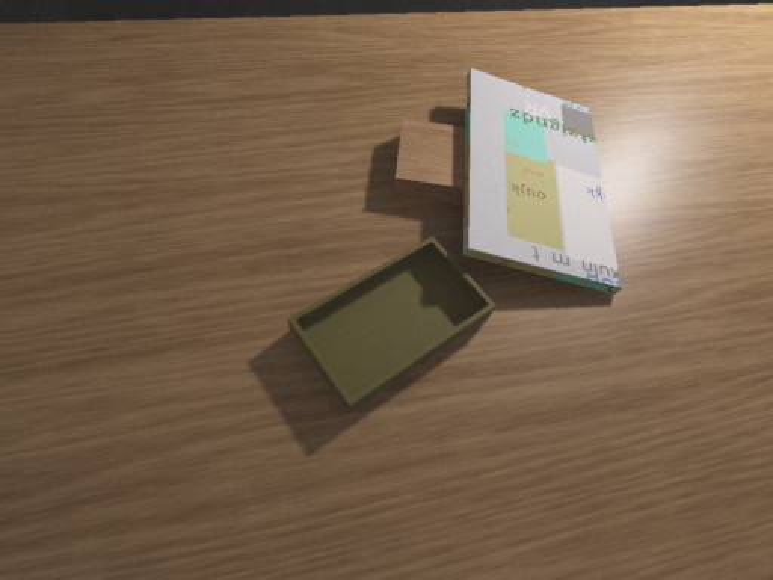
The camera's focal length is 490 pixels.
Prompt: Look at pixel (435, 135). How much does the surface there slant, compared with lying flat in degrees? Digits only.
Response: 0

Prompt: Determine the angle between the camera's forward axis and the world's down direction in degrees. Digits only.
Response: 31

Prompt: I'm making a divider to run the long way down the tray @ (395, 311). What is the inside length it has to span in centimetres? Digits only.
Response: 10

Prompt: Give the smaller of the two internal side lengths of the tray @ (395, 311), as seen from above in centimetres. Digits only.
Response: 6

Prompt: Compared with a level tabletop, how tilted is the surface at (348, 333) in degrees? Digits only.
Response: 0

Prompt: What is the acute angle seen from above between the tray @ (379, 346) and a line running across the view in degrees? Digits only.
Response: 37

